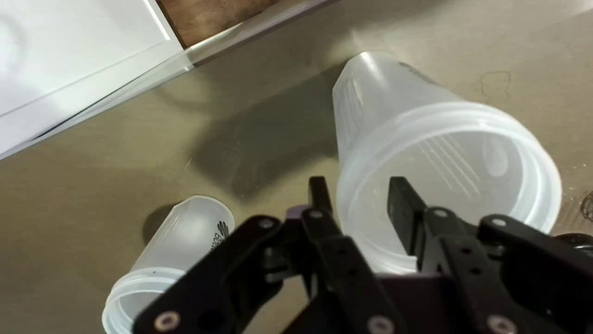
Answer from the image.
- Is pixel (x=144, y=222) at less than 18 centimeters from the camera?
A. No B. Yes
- A.
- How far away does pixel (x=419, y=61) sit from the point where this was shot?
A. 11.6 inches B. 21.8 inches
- A.
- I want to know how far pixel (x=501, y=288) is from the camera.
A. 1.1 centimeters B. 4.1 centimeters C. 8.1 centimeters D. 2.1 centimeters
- C.
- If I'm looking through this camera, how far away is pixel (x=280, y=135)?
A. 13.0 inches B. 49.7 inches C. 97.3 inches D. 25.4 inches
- A.
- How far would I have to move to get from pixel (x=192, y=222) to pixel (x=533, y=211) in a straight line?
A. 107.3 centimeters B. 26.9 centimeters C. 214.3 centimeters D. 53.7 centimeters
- B.
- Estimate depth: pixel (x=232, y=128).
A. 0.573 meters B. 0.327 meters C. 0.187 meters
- B.
